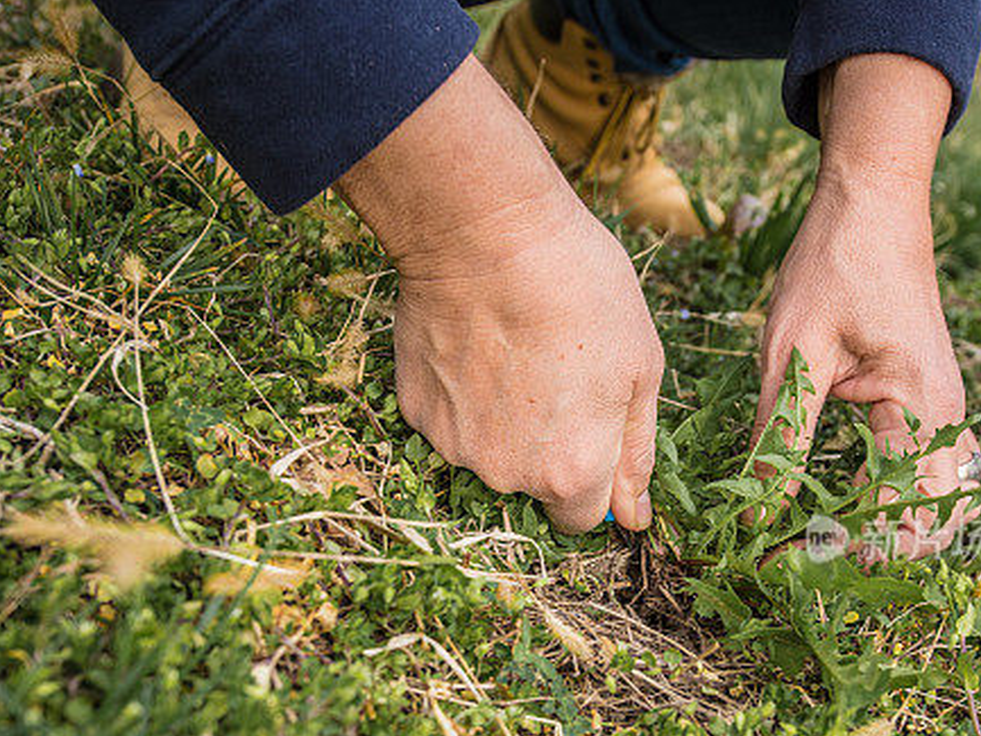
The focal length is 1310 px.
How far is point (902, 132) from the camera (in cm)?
52.7
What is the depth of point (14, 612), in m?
0.388
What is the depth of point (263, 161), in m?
0.422
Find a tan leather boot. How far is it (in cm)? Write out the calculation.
Position in the image: (592, 116)
Edge pixels: (508, 10), (687, 236)
Apparent span = sqrt((687 - 508)^2 + (236 - 10)^2) = 288 px
Physical span: about 17.8 cm
Distance = focal length * physical span / apparent span = 1310 * 17.8 / 288 = 81.0 cm
